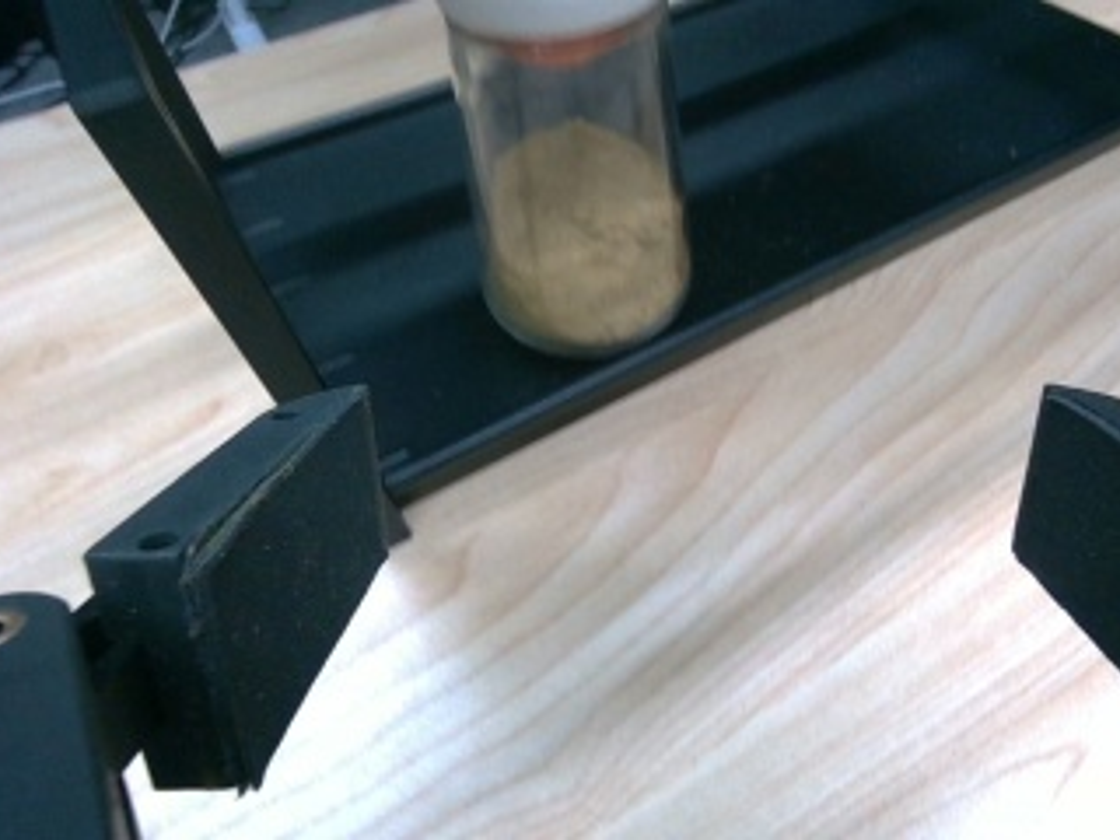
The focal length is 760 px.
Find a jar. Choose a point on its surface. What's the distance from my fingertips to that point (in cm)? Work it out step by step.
Where the fingertips would meet: at (705, 471), depth ~ 11.4 cm
Jar: at (582, 194), depth ~ 18.5 cm
Forward = object depth - fingertip depth = 18.5 - 11.4 = 7.1 cm
Right of the fingertips ~ -2.4 cm
Down from the fingertips ~ -6.3 cm
Total distance = sqrt(forward**2 + right**2 + down**2) = sqrt(7.1**2 + (-2.4)**2 + (-6.3)**2) = 9.8 cm
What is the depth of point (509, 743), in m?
0.168
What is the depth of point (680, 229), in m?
0.217
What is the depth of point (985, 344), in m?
0.235
